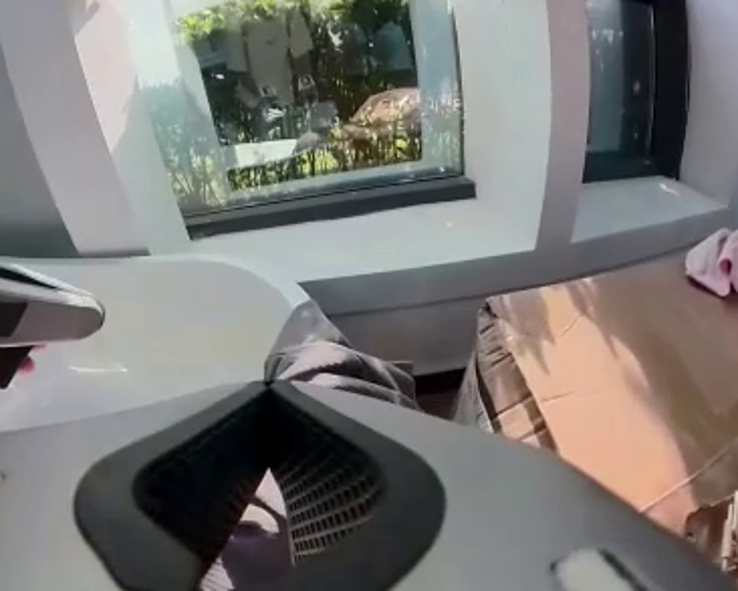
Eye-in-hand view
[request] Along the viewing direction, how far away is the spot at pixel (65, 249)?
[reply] Roughly 61.1 centimetres from the viewpoint.
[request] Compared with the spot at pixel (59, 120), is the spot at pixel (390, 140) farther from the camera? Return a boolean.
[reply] true
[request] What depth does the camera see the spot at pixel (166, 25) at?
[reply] It's 47.4 centimetres away.
